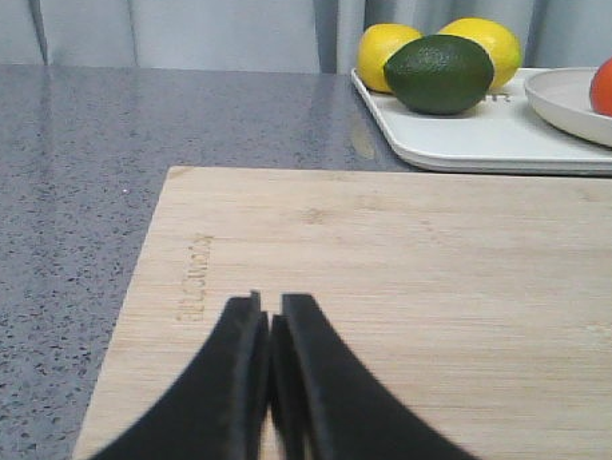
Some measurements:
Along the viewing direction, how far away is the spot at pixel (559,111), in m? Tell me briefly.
Somewhere near 0.496 metres.

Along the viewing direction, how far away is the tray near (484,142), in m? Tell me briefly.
Somewhere near 0.491 metres.

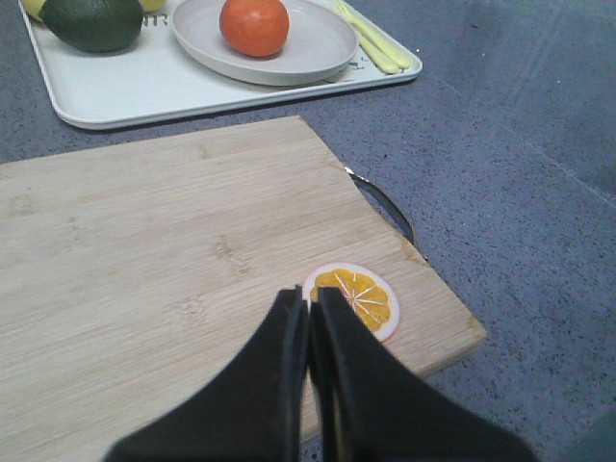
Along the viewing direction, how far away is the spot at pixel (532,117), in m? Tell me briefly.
Somewhere near 0.500 metres.

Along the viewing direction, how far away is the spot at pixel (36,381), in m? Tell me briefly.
Somewhere near 0.222 metres.

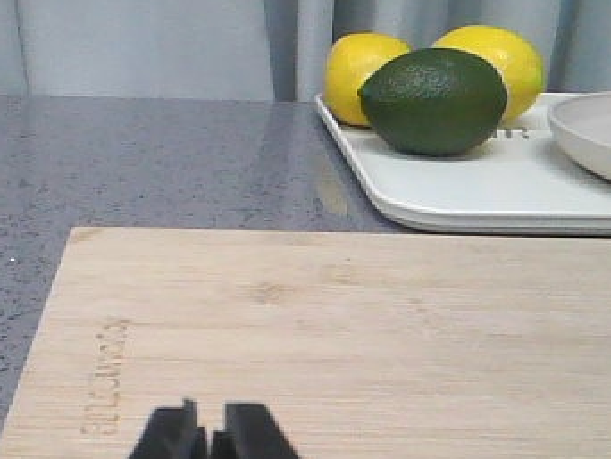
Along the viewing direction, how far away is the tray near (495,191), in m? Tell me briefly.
Somewhere near 0.499 metres.

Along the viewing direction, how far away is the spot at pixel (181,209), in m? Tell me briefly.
Somewhere near 0.450 metres.

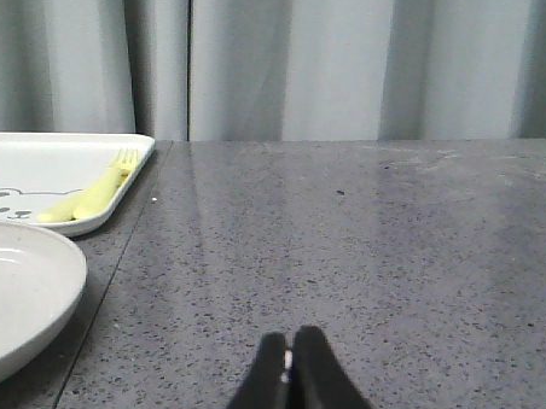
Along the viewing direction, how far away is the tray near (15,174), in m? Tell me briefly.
Somewhere near 0.566 metres.

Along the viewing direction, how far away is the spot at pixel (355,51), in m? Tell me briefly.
Somewhere near 0.692 metres.

